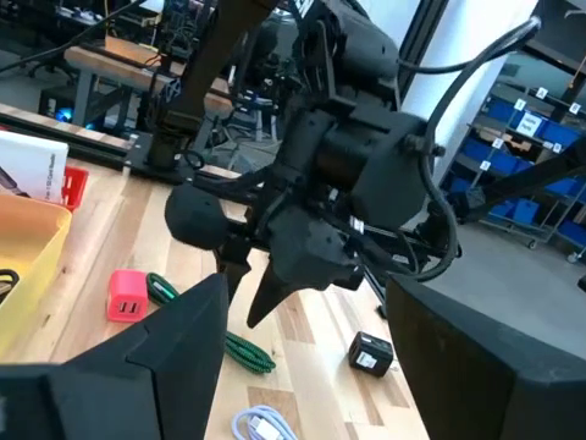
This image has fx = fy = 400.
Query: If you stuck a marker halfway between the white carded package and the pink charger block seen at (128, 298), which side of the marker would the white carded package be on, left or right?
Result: left
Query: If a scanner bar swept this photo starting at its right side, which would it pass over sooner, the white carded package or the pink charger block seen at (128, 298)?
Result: the pink charger block
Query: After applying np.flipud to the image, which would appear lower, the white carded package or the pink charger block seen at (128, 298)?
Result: the white carded package
